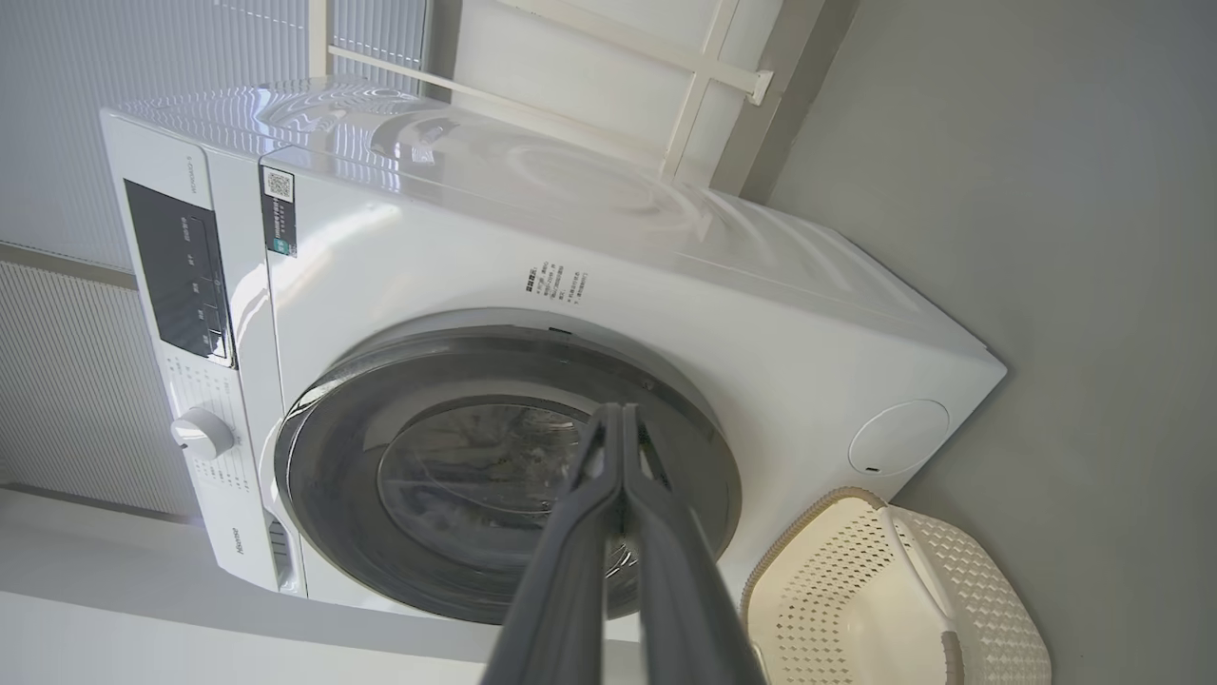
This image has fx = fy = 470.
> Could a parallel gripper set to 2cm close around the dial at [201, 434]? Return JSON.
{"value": false}
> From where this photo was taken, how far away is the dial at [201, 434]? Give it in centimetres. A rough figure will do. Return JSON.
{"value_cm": 43}
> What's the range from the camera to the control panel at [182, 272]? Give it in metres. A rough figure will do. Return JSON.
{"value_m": 0.35}
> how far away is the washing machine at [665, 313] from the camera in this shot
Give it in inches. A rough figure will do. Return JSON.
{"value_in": 15}
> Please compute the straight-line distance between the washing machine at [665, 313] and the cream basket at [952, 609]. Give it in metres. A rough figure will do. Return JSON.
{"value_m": 0.30}
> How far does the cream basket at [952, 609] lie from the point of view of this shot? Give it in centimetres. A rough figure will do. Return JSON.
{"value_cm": 33}
